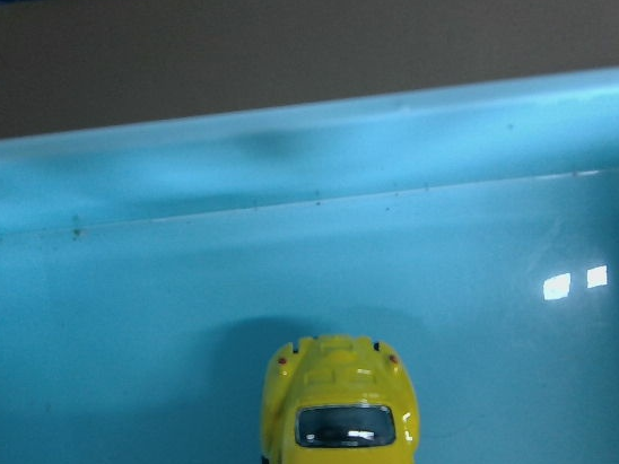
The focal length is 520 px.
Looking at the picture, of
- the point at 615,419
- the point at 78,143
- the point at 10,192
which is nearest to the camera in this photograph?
the point at 78,143

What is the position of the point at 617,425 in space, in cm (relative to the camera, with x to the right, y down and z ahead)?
(11.3, 7.1, 19.3)

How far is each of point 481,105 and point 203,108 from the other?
0.420ft

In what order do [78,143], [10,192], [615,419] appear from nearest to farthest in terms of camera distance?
[78,143] → [10,192] → [615,419]

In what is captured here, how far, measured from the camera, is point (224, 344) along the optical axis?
19.7 cm

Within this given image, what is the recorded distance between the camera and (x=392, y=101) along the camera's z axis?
0.097m

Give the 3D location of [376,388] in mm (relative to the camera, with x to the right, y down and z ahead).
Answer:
(18, 42, 140)

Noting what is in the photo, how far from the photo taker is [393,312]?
196mm

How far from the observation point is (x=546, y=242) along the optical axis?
0.641 feet

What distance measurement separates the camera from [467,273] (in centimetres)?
19.6

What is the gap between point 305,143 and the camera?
11.4 cm

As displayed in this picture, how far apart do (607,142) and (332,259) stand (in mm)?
96

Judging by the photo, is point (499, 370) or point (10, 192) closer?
point (10, 192)

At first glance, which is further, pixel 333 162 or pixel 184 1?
pixel 184 1

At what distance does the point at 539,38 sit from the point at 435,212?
0.076 metres

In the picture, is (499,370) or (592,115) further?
(499,370)

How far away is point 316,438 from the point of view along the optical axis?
13.1 centimetres

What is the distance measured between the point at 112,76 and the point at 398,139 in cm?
13.3

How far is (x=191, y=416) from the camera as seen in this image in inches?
7.73

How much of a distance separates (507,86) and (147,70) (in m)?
0.148

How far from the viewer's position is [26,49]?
0.662ft

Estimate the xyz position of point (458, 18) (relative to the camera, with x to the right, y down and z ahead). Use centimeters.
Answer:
(5.6, -8.0, 19.9)

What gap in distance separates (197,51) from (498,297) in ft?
0.483
